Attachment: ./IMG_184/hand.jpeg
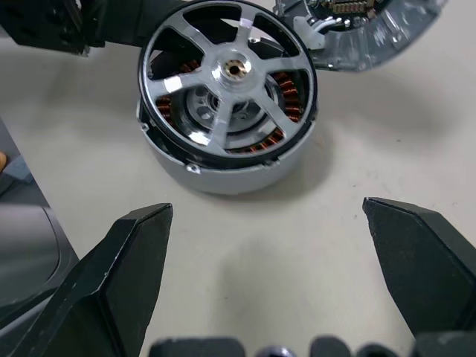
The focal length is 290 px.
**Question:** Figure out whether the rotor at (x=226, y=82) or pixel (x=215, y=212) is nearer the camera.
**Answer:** rotor at (x=226, y=82)

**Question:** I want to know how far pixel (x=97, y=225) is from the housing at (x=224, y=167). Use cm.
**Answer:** 7.6

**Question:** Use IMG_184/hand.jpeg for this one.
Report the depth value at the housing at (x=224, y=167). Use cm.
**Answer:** 12.7

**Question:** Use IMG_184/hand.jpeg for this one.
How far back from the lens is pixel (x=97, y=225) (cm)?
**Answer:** 15.1

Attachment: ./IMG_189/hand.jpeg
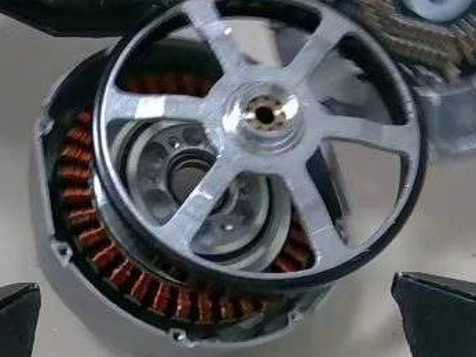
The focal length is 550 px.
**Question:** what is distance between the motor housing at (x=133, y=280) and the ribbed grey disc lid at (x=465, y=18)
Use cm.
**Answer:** 10.0

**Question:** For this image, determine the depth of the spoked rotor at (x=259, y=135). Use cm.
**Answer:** 12.6

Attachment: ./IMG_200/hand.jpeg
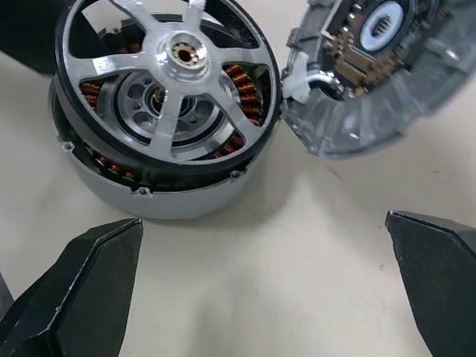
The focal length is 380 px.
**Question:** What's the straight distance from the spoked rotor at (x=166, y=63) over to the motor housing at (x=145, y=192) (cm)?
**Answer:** 4.7

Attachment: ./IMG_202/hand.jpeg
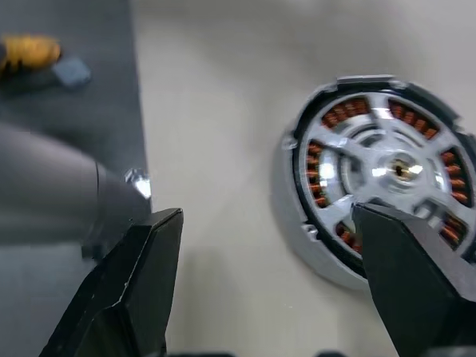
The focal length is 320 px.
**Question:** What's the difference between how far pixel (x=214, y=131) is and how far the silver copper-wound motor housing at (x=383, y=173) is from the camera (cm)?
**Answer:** 2.2

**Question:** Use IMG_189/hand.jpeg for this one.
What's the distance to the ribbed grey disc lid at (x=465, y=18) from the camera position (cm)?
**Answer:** 13.8

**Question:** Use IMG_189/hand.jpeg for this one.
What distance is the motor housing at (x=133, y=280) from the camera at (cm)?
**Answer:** 13.6

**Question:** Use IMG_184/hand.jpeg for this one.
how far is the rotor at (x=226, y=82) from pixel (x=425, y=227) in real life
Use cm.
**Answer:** 9.2

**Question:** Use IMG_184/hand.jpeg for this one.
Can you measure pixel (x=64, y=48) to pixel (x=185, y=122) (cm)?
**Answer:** 6.2

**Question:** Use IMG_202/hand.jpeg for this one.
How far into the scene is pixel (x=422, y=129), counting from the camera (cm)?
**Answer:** 14.4

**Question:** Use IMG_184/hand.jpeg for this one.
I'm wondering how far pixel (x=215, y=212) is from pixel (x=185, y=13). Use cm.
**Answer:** 9.5

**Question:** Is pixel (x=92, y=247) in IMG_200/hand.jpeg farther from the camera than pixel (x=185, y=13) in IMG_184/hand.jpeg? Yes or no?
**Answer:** No.

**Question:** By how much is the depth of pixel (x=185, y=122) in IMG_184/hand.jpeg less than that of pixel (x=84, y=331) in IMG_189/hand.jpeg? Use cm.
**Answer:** 2.2

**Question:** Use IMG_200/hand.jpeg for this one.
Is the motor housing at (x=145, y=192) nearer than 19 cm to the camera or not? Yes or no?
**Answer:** Yes.

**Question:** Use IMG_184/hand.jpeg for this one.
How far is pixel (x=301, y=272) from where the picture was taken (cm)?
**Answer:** 14.3

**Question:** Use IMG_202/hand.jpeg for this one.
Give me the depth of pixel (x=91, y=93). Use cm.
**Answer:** 85.2

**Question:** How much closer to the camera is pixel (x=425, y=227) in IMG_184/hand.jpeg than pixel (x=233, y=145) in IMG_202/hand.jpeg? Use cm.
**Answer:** 7.6

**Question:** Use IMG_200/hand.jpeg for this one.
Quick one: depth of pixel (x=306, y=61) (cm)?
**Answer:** 15.4

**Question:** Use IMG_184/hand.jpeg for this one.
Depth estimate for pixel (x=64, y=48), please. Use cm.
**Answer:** 12.8

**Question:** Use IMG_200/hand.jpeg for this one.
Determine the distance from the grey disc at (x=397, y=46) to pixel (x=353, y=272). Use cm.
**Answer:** 9.0

